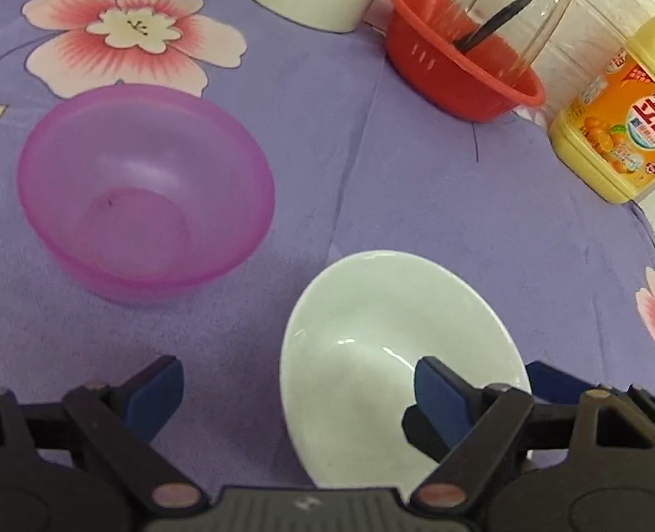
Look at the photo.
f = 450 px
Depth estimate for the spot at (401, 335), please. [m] Approximately 0.194 meters
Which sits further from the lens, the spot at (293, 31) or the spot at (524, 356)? The spot at (293, 31)
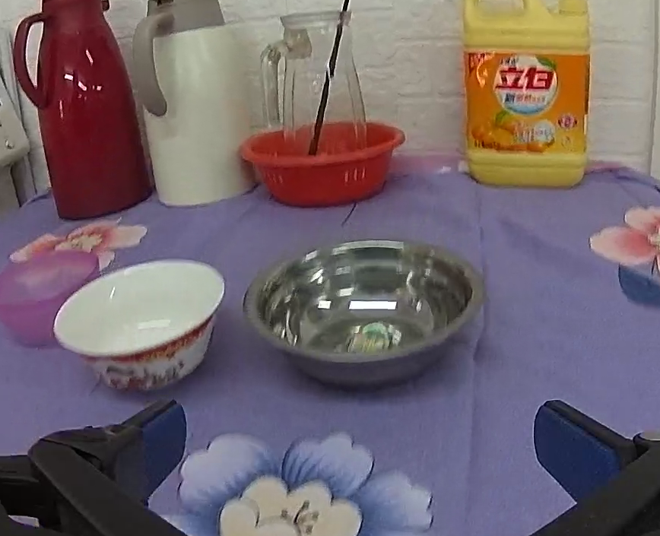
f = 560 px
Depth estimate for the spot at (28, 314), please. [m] Approximately 0.369 meters
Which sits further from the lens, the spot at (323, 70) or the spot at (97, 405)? The spot at (323, 70)
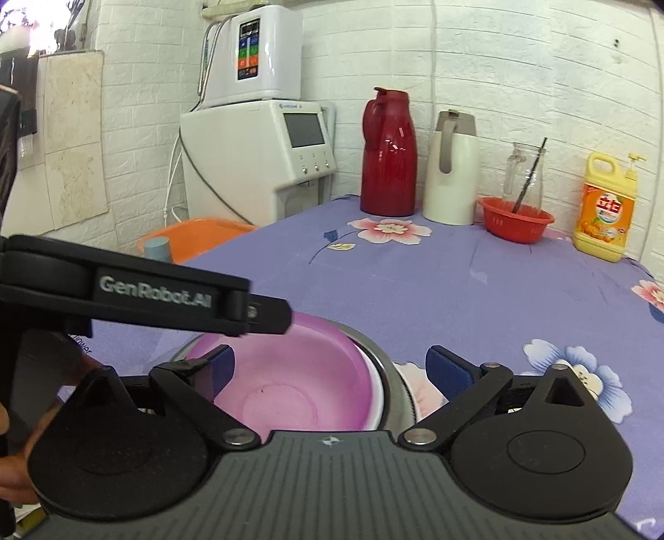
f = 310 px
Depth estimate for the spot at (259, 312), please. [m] Approximately 0.137 meters
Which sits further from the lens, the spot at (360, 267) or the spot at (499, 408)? The spot at (360, 267)
